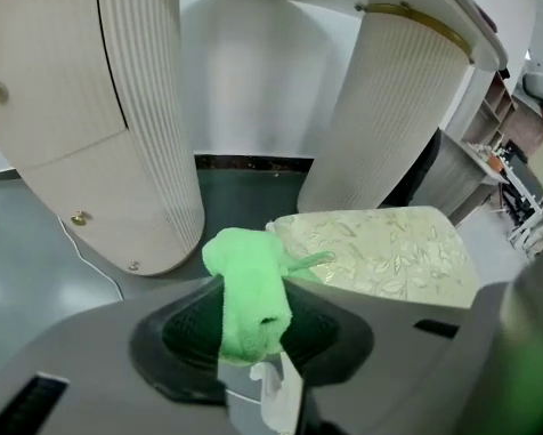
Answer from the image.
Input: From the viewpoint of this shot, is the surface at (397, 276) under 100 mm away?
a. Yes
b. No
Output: b.
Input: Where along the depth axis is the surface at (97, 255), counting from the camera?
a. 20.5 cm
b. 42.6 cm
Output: b.
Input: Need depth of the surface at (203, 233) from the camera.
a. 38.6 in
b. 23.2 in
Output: b.
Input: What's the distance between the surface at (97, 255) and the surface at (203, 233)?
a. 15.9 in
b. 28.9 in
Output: a.
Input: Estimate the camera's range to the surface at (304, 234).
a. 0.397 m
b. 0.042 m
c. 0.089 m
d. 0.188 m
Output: d.
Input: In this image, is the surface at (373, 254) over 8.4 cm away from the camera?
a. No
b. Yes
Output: b.
